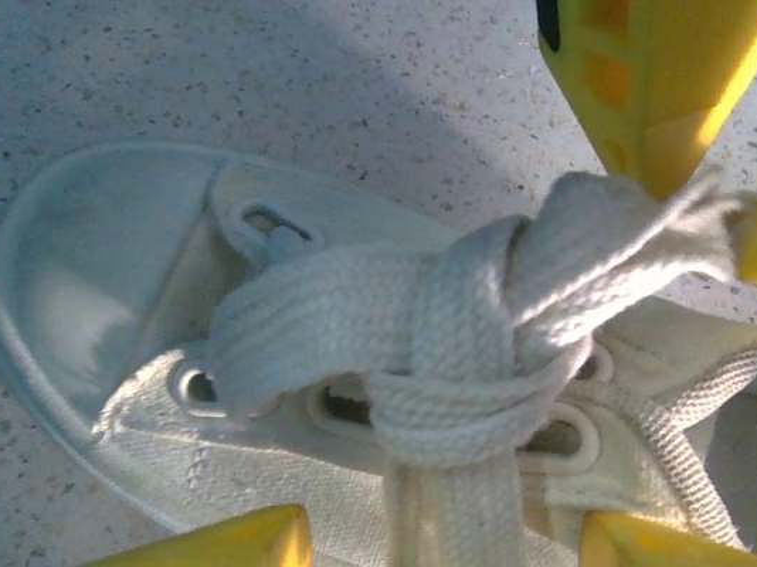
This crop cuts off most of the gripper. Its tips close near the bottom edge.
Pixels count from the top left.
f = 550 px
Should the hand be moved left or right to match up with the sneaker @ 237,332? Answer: left
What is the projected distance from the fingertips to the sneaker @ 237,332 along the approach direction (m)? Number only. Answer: 0.005
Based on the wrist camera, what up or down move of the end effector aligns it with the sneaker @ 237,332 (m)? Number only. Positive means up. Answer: +0.037
